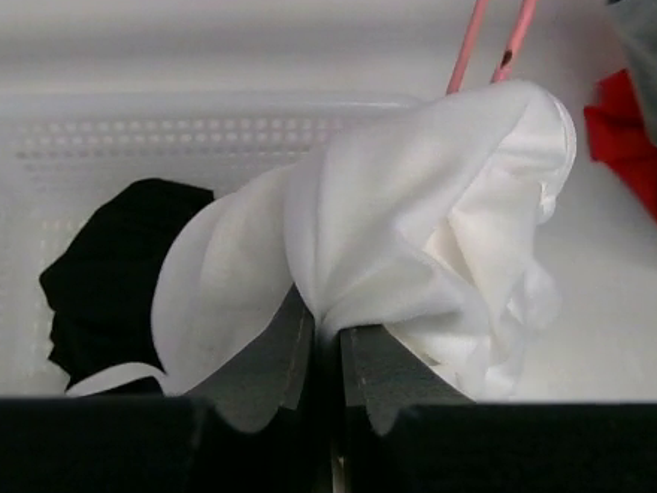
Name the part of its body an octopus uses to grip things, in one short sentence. An octopus grips things with the suckers on its arms.
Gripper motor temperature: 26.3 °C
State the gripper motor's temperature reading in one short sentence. The gripper motor temperature is 26.3 °C.
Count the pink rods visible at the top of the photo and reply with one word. Two
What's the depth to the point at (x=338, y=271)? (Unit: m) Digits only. 0.124
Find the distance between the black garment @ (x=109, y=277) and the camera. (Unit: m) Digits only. 0.355
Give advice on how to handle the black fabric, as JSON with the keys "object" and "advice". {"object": "black fabric", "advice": "Pinch a raised fold and lift slowly so that it doesn't snag or drag other items along."}
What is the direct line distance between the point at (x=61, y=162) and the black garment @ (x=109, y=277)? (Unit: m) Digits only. 0.110
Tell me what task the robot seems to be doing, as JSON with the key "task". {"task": "moving a piece of white fabric into or out of a white plastic basket"}
